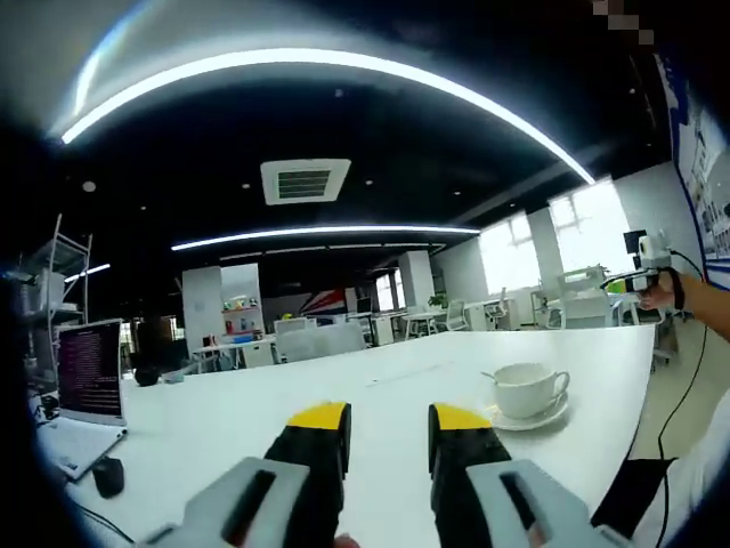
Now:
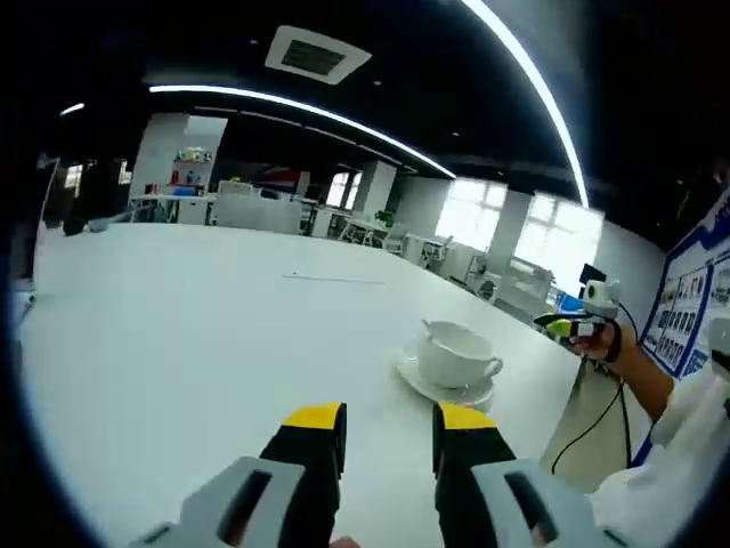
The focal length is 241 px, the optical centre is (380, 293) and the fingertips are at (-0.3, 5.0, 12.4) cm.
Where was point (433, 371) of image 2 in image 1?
[512, 409]
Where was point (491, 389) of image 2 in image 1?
[567, 400]
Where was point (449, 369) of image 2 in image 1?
[524, 400]
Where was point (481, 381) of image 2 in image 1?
[557, 397]
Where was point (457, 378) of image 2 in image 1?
[533, 404]
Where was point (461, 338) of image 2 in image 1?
[517, 371]
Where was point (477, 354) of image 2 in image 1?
[537, 377]
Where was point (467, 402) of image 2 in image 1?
[546, 419]
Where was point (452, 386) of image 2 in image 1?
[533, 413]
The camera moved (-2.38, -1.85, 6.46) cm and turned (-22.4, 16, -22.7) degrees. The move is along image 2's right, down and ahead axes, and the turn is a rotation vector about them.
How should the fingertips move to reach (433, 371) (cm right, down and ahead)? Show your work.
Same point in image 1: (512, 409)
Lens distortion: too large to triangulate
Depth by eye ≈ 28.2 cm
Right of the camera ≈ 6.5 cm
Down from the camera ≈ 9.7 cm
Offset = (right, down, depth) − fingertips = (6.5, 9.7, 28.2) − (-0.3, 5.0, 12.4) = (6.8, 4.7, 15.8) cm
Is that point where the fingertips would close? no
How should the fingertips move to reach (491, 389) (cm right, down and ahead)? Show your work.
Same point in image 1: (567, 400)
Lens distortion: too large to triangulate
Depth by eye ≈ 29.1 cm
Right of the camera ≈ 15.3 cm
Down from the camera ≈ 13.4 cm
Offset = (right, down, depth) − fingertips = (15.3, 13.4, 29.1) − (-0.3, 5.0, 12.4) = (15.6, 8.4, 16.7) cm
Is that point where the fingertips would close? no
